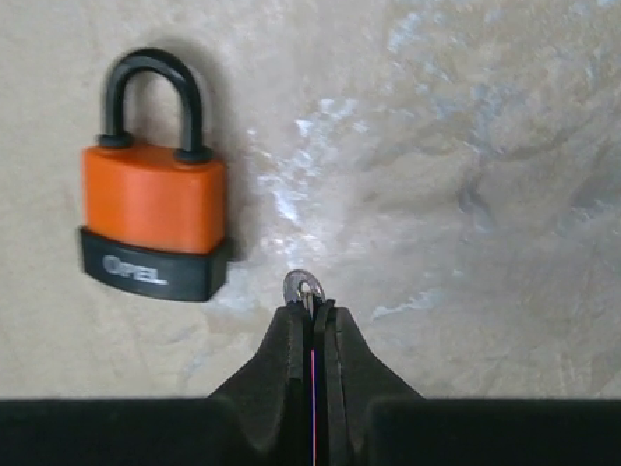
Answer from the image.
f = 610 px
Would the orange padlock be too wide to fit between fingers spread 0.023 meters apart?
A) No
B) Yes
Answer: B
can you tell me if the orange padlock is down or up from the shackle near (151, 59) in the picture?
A) down
B) up
Answer: A
which direction does the shackle have to move sideways to be centered in the pic?
A) left
B) right
Answer: B
